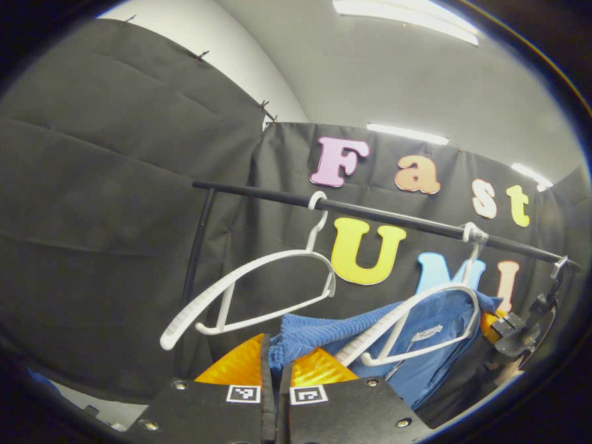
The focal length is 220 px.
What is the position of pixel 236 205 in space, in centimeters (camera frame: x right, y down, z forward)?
(-29.4, -9.2, 101.3)

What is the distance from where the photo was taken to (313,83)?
1.90m

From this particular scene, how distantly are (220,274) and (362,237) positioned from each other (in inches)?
26.88

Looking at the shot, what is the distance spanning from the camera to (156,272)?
0.68m

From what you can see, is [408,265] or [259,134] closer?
[408,265]

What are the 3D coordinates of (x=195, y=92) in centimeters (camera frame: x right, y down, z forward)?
(-45.4, -70.9, 74.0)

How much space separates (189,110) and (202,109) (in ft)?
0.27

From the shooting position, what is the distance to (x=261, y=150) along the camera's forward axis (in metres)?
1.11

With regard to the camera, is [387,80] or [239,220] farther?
[387,80]

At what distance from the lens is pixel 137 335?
0.56 meters

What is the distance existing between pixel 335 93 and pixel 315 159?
1652 millimetres

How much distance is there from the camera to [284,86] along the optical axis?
1847 millimetres

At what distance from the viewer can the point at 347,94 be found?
1981mm

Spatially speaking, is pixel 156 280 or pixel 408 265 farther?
pixel 408 265

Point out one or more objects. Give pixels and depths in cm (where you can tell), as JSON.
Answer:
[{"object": "white hanger", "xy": [422, 314]}, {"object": "black rail", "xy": [376, 214], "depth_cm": 26.8}, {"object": "blue garment", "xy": [428, 339]}]

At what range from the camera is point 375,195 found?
97.7 cm

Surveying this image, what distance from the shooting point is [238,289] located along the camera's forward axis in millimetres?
864

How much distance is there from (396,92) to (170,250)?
2535 mm
